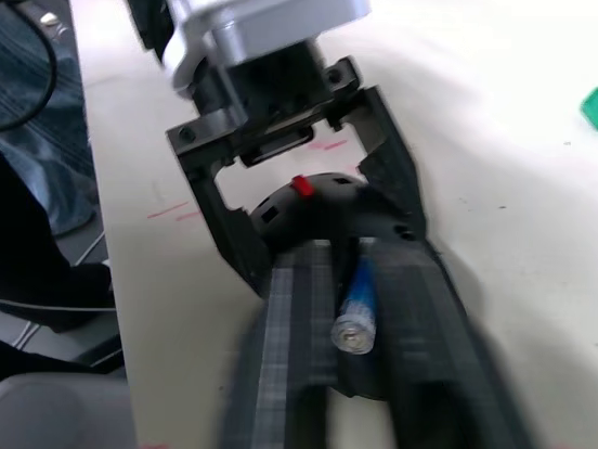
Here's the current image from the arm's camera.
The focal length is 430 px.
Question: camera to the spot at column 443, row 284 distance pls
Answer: 73 millimetres

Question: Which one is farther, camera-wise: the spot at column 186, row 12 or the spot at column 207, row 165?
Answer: the spot at column 207, row 165

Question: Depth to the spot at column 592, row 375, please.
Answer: 140 millimetres

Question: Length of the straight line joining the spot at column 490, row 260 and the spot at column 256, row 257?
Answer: 97 millimetres

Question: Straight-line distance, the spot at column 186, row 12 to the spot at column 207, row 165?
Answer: 56 millimetres

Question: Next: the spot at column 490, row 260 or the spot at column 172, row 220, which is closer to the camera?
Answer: the spot at column 490, row 260

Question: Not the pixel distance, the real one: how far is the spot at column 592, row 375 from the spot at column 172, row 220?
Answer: 189 millimetres

